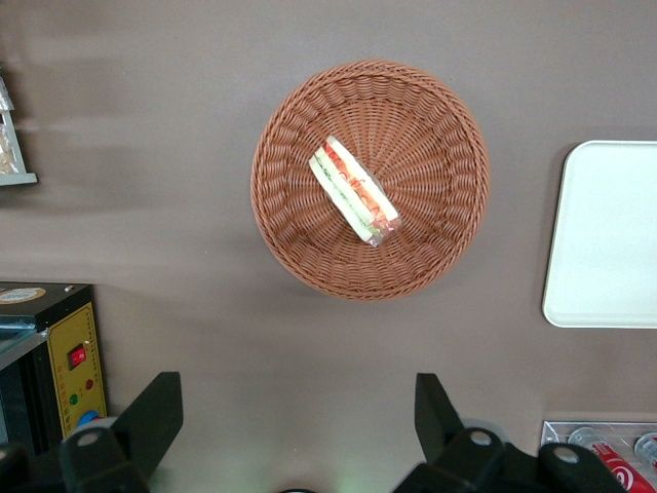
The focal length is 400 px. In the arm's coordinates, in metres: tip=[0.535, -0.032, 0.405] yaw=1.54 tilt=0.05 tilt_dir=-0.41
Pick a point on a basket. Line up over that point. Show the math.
Basket: at (436, 175)
Spot straight below the gripper: (326, 228)
Gap right in the picture ≈ 0.147 m
Gap up in the picture ≈ 0.071 m
Picture right, in the arm's axes = (cos(yaw), sin(yaw)) = (cos(1.54), sin(1.54)) = (0.031, 1.000)
Picture up, in the arm's axes = (-sin(yaw), cos(yaw)) = (-1.000, 0.031)
Move = gap right × picture right + gap up × picture up = 0.147 × (0.031, 1.000) + 0.071 × (-1.000, 0.031) = (-0.066, 0.149) m
New position = tip + move = (0.535, -0.032) + (-0.066, 0.149) = (0.469, 0.117) m
Distance to move = √((-0.066)² + 0.149²) = 0.163 m
Lined up already (within 0.02 m)? 0.163 ≥ 0.02, so no
